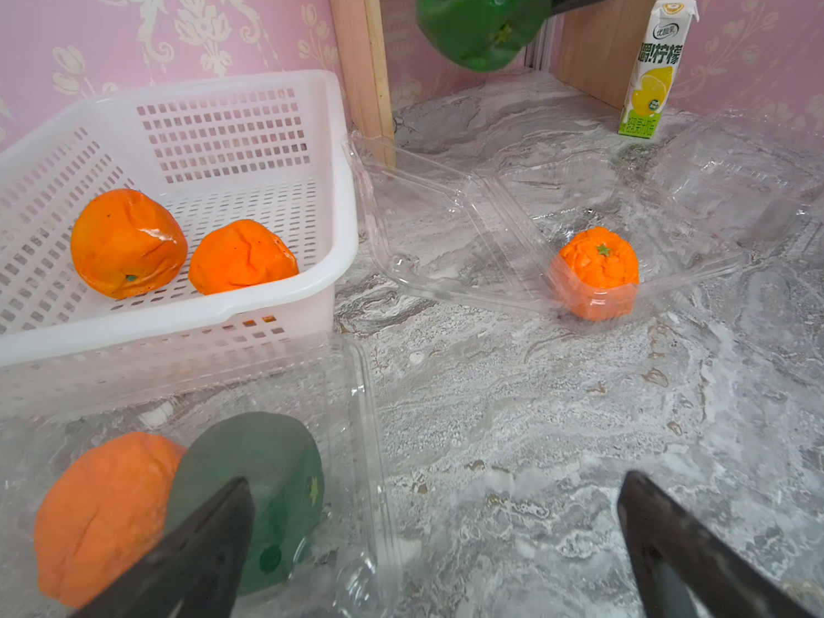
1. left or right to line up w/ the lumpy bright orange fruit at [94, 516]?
left
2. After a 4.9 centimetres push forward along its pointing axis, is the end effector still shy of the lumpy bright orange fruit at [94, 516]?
no
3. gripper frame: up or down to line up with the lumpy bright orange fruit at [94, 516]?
down
